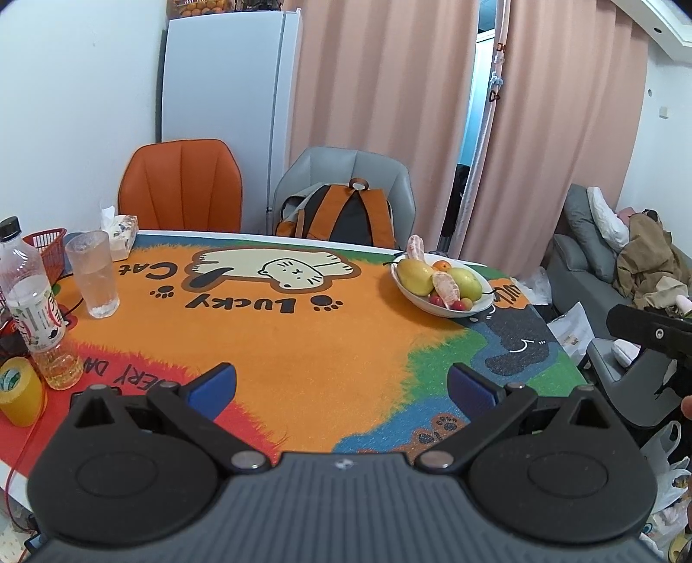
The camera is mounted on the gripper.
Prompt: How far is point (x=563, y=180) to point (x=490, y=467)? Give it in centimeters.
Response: The distance is about 236.5 centimeters.

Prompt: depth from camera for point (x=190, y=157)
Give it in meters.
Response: 1.065 meters or so.

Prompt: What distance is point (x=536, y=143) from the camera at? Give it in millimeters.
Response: 1572 millimeters from the camera.

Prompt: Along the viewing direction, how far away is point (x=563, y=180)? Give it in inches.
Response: The camera is 68.1 inches from point (x=563, y=180).

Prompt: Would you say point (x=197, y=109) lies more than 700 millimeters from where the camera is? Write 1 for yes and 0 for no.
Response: 1

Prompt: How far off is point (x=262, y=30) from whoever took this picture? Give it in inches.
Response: About 35.5 inches from the camera.

